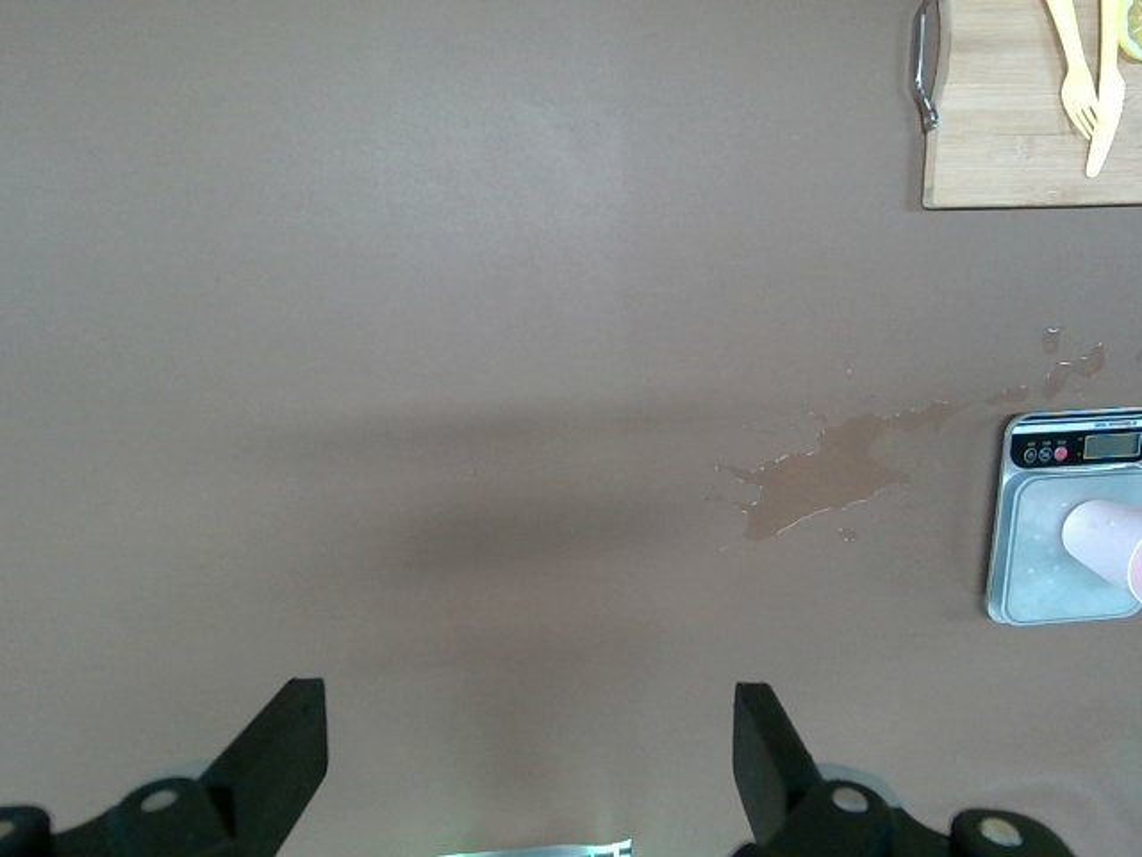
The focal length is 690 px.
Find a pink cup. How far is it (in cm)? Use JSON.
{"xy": [1100, 527], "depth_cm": 57.9}
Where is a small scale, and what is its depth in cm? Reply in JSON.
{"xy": [1067, 504], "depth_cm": 61.5}
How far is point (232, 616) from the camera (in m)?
0.60
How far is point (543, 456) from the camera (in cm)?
59.0
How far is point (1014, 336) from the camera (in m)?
0.61
